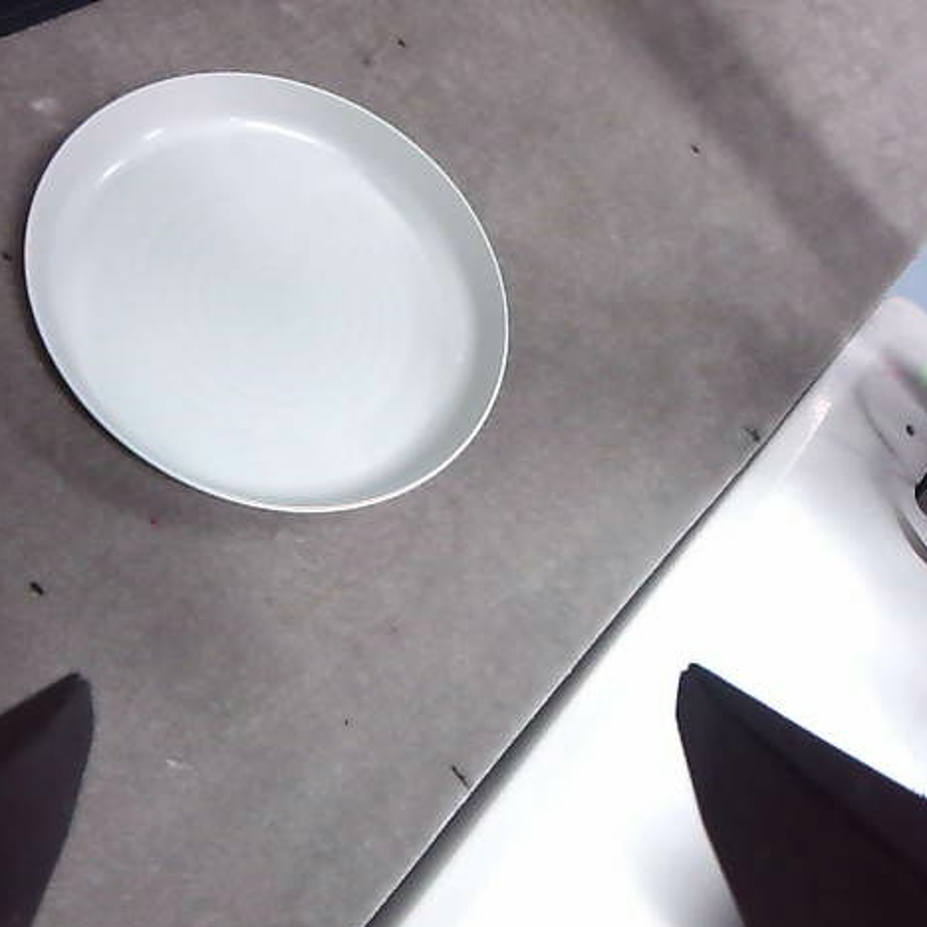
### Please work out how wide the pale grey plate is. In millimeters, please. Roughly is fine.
189 millimeters

